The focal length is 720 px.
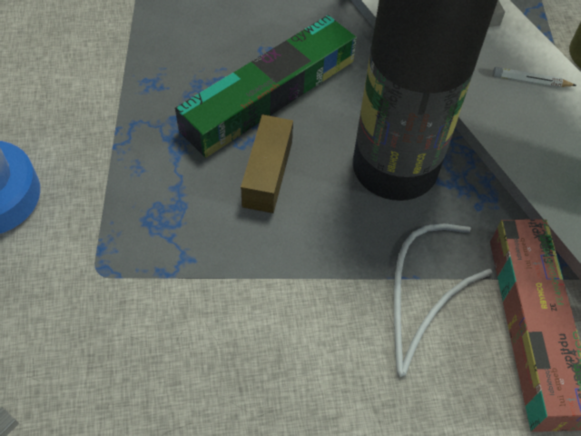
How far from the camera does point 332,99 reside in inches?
30.61

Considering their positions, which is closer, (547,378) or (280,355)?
(547,378)

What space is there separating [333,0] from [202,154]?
276mm

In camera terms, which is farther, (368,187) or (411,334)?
(368,187)

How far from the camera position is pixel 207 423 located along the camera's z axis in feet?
1.922

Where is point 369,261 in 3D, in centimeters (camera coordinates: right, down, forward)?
(7.3, 4.0, 67.1)

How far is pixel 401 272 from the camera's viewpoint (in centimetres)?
66.1

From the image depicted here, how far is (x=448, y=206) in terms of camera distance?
70.6cm

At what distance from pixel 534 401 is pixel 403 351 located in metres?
0.112

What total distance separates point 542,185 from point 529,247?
95mm

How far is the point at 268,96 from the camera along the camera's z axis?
0.734 metres

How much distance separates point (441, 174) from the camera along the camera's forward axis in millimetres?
727

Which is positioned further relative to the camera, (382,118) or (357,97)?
(357,97)

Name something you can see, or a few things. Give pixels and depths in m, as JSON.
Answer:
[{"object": "box", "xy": [265, 85], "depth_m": 0.734}, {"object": "pencil", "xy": [531, 77], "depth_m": 0.767}, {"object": "block", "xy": [267, 163], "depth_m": 0.685}]

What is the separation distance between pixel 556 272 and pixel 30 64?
58.6 centimetres

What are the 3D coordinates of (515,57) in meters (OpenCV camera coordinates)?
(0.249, -0.177, 0.795)

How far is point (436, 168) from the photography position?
685 mm

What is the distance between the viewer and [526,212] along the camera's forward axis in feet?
2.303
